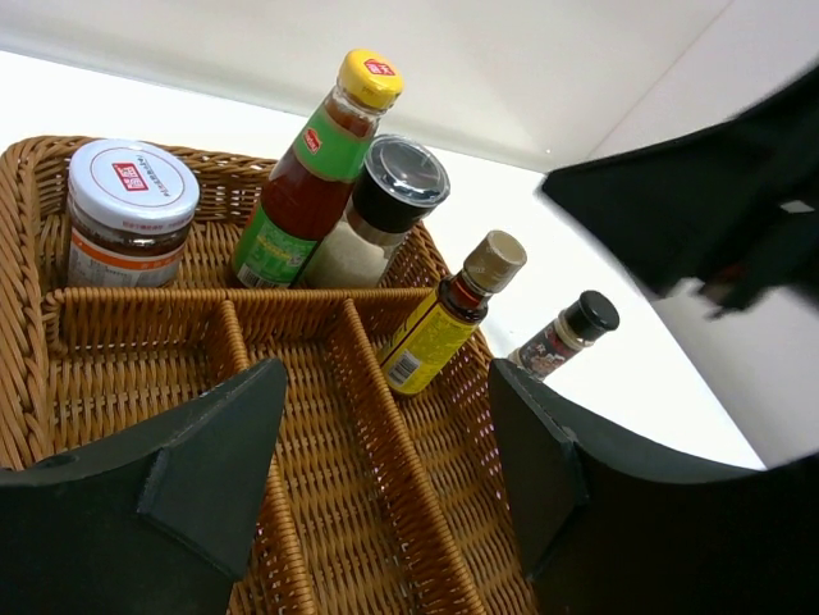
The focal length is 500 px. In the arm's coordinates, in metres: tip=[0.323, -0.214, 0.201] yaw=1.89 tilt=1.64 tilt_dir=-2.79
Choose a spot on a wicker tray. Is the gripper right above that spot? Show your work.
Wicker tray: pixel (379, 524)
Going straight down, the gripper lands at: (229, 551)
Error right in the picture ≈ 0.089 m
Error up in the picture ≈ 0.030 m
Picture right, in the arm's axes = (cos(yaw), sin(yaw)) = (cos(1.89), sin(1.89)) = (-0.314, 0.949)
Picture up, in the arm's axes = (-sin(yaw), cos(yaw)) = (-0.949, -0.314)
Move = error right * picture right + error up * picture up = 0.089 * (-0.314, 0.949) + 0.030 * (-0.949, -0.314) = (-0.056, 0.075) m
Goal = tip + move = (0.323, -0.214) + (-0.056, 0.075) = (0.267, -0.139) m
Length of the move = sqrt((-0.056)^2 + 0.075^2) = 0.094 m
Lined up (within 0.02 m)? 0.094 >= 0.02, so no
